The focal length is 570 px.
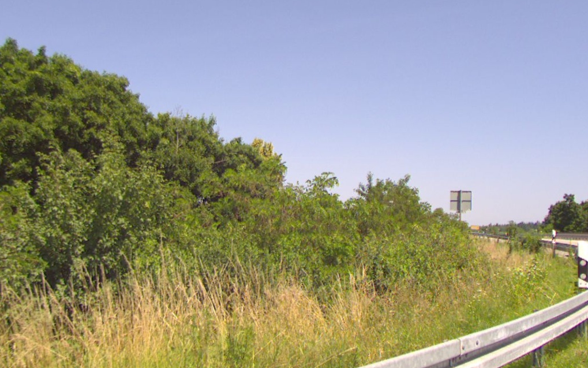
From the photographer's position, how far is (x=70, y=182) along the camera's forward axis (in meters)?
7.66

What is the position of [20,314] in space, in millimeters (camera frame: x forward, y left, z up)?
(6601, 3313, -1519)

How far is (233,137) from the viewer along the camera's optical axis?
4300 centimetres

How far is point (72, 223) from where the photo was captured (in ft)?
27.9

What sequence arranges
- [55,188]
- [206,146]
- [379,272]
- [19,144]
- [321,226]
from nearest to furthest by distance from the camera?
[55,188] → [379,272] → [321,226] → [19,144] → [206,146]

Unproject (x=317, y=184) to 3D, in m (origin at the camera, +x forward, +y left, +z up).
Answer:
(11.33, -0.44, -0.02)

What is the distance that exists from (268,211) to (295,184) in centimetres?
149

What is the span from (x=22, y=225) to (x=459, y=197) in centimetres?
4918

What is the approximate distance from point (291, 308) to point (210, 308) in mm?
1167

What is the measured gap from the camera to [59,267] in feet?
24.2

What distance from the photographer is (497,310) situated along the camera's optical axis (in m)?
9.09

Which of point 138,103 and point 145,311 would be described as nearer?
point 145,311

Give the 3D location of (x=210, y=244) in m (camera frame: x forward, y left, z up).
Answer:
(9.15, 1.36, -0.94)

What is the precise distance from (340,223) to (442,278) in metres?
2.45

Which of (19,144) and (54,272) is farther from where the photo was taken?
(19,144)

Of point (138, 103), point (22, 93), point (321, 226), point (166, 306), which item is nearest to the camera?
point (166, 306)

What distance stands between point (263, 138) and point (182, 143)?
12124 mm

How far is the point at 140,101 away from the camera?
38641mm

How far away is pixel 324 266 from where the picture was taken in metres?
10.4

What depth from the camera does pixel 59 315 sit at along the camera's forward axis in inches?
277

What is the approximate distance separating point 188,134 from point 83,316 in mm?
33493

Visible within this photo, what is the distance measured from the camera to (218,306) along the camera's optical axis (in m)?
8.01

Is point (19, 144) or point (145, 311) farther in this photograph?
point (19, 144)
